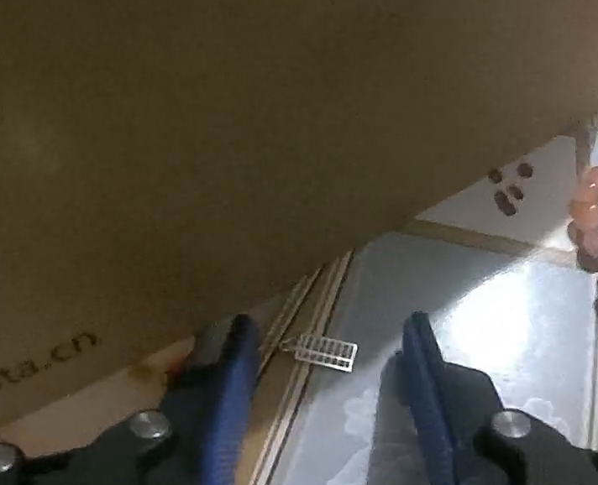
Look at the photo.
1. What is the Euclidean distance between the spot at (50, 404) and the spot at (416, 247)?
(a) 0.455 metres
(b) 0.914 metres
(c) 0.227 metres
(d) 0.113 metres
d
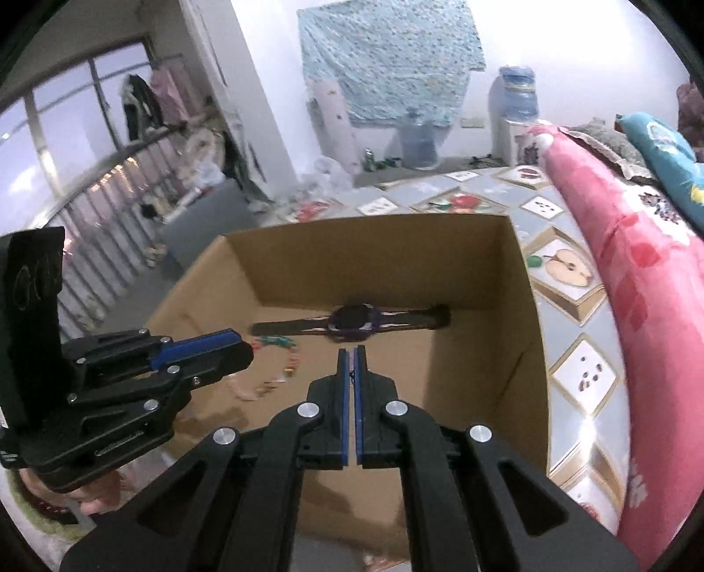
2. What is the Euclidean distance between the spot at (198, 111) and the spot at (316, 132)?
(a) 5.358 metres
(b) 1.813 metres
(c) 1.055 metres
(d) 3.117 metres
c
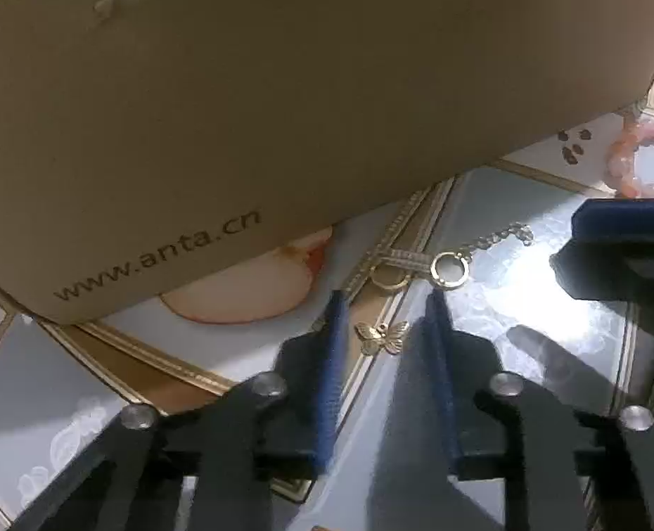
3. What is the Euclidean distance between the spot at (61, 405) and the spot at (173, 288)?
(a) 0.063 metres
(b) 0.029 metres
a
